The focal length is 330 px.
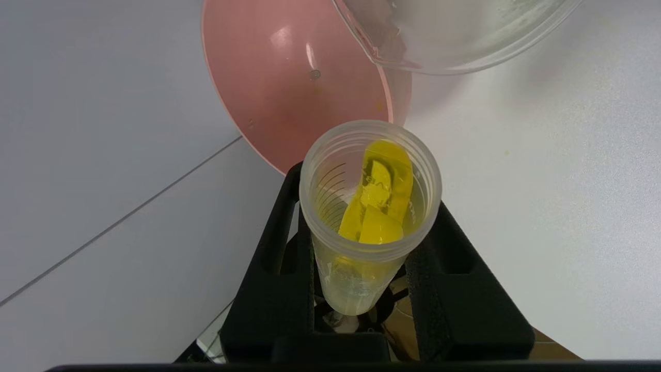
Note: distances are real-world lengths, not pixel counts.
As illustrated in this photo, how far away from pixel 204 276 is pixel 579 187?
499 mm

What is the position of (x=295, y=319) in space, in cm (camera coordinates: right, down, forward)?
(-0.7, 2.8, 6.9)

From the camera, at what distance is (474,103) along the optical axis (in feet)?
0.729

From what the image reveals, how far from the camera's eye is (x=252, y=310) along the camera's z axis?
0.070 metres

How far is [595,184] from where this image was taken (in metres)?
0.204

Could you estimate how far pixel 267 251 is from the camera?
0.276 ft

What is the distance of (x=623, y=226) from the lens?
20.8cm

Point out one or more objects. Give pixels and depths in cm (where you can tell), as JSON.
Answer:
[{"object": "pink bowl", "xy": [294, 78], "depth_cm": 27.2}, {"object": "beaker", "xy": [355, 279]}]

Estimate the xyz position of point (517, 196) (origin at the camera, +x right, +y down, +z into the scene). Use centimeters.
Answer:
(13.9, 1.0, 24.2)

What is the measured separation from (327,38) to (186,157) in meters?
0.208

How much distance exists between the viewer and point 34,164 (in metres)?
0.237

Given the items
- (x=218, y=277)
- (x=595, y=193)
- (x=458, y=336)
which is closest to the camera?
(x=458, y=336)

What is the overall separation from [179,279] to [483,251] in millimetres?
396

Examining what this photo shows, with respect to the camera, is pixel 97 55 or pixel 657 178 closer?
pixel 657 178

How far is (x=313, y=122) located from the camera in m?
0.279

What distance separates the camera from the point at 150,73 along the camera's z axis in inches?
10.80

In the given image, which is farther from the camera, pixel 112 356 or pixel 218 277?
pixel 218 277

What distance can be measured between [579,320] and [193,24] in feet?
1.342
